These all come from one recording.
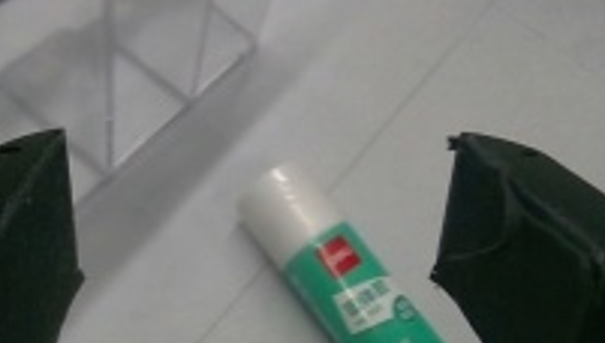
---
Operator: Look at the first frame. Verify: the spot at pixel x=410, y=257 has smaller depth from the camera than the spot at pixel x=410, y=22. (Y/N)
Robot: Y
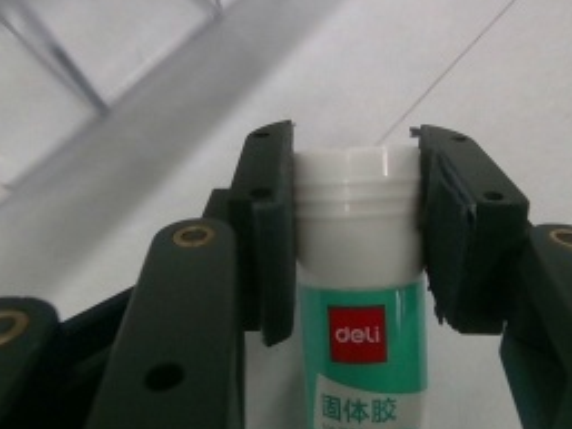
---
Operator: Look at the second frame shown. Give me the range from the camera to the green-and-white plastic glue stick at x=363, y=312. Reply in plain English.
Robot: The camera's distance to the green-and-white plastic glue stick at x=363, y=312 comes out to 0.091m.
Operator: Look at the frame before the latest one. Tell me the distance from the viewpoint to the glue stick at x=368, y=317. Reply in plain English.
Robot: The camera's distance to the glue stick at x=368, y=317 comes out to 0.186m.
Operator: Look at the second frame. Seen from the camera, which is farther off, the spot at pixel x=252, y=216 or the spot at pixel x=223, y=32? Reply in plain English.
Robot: Of the pair the spot at pixel x=252, y=216 and the spot at pixel x=223, y=32, the one farther out is the spot at pixel x=223, y=32.
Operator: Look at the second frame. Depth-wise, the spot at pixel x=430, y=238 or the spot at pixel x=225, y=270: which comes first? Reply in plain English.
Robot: The nearer to the camera, of the spot at pixel x=430, y=238 and the spot at pixel x=225, y=270, is the spot at pixel x=225, y=270.
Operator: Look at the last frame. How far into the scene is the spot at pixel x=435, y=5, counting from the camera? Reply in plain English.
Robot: The camera sees the spot at pixel x=435, y=5 at a depth of 0.145m.
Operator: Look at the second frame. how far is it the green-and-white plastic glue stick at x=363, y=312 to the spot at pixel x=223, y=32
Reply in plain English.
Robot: distance from the green-and-white plastic glue stick at x=363, y=312 to the spot at pixel x=223, y=32 is roughly 0.090m
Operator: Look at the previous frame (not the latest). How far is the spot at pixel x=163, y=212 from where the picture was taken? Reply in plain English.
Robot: From the lens, the spot at pixel x=163, y=212 is about 0.211m away.
